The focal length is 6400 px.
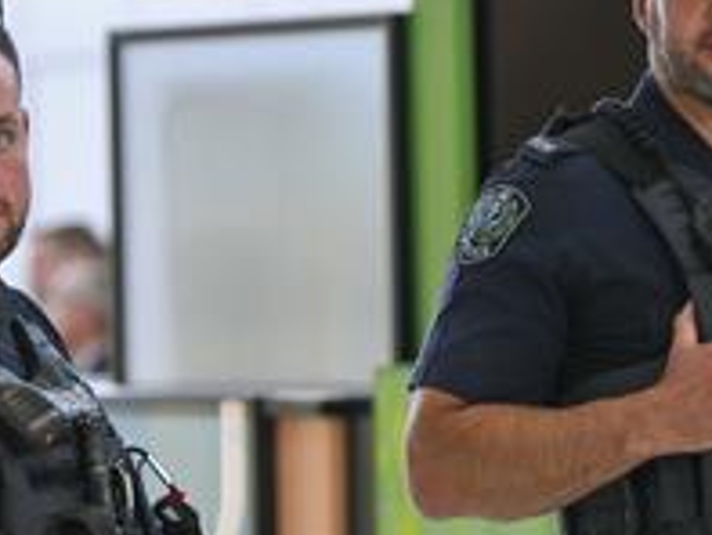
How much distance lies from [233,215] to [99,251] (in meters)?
5.97

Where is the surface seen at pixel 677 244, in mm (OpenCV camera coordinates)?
(293, -21, 5829)

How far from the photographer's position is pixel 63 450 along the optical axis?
522cm

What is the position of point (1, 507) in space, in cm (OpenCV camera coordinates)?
(-28, 19, 515)

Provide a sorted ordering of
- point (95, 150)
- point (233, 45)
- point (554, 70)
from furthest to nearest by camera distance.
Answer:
point (95, 150)
point (233, 45)
point (554, 70)

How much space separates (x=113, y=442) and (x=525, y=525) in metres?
4.30

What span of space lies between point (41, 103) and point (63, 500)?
17.6 metres

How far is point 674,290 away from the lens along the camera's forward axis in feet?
19.2

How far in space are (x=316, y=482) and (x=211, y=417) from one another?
276mm

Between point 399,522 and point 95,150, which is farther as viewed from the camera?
point 95,150

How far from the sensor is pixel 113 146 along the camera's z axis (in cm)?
1203

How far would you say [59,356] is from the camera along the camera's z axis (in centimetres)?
554

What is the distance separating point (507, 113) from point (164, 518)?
4.39 metres

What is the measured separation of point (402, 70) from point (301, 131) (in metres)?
0.40

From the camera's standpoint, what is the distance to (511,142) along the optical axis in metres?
9.84

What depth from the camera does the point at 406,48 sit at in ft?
37.0

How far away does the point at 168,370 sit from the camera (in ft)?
39.7

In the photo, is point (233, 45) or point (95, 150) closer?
point (233, 45)

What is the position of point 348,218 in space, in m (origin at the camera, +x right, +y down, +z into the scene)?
(-0.01, -0.09, 11.48)

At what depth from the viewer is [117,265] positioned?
1214 cm

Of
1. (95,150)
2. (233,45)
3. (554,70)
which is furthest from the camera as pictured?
(95,150)

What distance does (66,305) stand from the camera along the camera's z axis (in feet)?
57.1

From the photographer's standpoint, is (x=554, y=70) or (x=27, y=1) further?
(x=27, y=1)
